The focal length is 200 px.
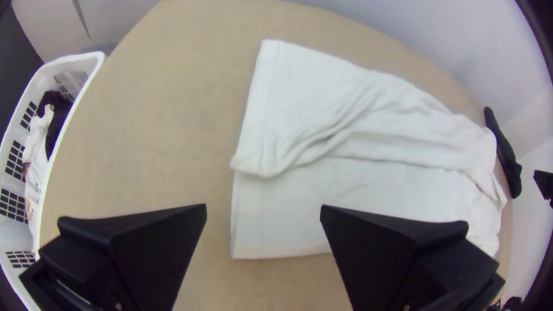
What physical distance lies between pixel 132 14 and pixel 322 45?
520mm

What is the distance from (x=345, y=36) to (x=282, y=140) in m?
0.263

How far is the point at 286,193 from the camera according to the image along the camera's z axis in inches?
7.25

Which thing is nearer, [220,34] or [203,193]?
[203,193]

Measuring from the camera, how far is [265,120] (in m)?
0.203

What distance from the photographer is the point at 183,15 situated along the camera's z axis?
276 millimetres

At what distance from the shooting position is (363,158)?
206mm

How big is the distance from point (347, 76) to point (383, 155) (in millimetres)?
122

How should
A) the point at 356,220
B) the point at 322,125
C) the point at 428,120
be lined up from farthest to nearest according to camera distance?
1. the point at 428,120
2. the point at 322,125
3. the point at 356,220

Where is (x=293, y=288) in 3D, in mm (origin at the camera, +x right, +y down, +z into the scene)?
(29, 120, 155)

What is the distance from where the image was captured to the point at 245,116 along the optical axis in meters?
0.205

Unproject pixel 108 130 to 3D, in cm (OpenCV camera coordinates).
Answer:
(-19.1, -3.6, 18.9)

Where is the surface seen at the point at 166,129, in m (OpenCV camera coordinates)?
(-0.104, -0.032, 0.196)

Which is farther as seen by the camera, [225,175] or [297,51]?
[297,51]

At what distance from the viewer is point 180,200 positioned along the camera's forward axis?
17.4 centimetres

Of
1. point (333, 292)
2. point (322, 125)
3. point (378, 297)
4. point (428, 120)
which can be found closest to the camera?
point (378, 297)

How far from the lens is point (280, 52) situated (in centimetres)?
24.3

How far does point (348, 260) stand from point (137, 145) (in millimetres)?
217

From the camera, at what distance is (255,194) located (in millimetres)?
182

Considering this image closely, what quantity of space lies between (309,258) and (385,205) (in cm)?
10.3

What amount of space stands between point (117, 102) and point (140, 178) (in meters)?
0.117

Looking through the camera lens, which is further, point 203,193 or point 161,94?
point 161,94

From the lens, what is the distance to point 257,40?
0.845 ft
